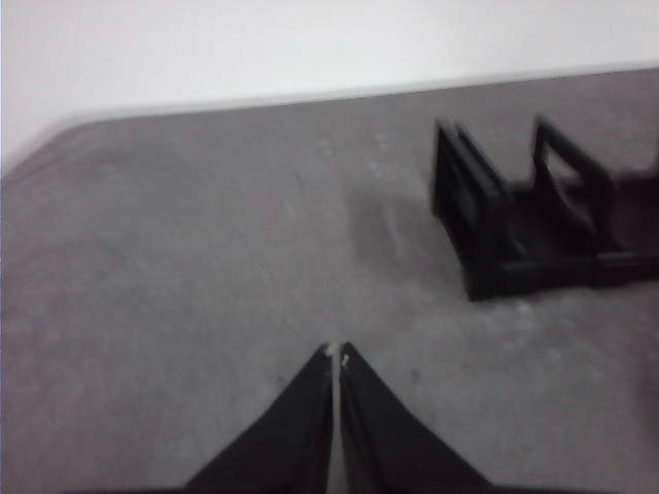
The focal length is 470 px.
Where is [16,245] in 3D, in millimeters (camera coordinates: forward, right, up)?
(406, -277, 2)

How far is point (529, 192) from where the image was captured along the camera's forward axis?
1.240 feet

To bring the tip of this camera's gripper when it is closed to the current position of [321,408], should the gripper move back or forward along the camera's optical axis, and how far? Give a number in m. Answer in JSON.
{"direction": "back", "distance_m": 0.030}

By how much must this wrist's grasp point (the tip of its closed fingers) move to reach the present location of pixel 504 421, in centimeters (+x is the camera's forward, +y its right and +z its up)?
(10.4, 8.0, -5.4)

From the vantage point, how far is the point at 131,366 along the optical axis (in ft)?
0.905

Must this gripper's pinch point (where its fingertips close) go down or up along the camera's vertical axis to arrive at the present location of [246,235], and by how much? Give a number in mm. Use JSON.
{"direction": "up", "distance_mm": 40}

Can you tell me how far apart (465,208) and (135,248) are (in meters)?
0.264

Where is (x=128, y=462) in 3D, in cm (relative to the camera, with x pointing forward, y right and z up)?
(22.4, -9.9, -10.2)

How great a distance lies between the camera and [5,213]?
45.9cm

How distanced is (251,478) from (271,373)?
0.199 meters

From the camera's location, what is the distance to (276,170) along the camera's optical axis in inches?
19.42

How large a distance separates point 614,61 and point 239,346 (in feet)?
2.329

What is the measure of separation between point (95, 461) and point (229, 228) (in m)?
0.213

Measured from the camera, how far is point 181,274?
0.349 metres

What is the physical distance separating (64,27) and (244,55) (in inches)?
9.36

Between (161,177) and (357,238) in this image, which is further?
(161,177)

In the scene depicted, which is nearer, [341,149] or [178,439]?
[178,439]

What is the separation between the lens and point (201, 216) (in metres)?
0.423

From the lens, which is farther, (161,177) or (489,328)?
(161,177)

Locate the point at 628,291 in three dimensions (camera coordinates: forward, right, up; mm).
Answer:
(297, 184, -28)

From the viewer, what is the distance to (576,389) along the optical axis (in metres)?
0.240

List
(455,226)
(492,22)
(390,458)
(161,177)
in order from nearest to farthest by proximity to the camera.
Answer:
(390,458) → (455,226) → (161,177) → (492,22)

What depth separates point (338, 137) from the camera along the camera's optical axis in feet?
1.836

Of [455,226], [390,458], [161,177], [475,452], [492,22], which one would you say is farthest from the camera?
[492,22]

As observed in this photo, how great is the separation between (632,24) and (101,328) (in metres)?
0.773

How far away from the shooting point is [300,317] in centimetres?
29.9

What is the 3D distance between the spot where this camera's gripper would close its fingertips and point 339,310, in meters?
0.180
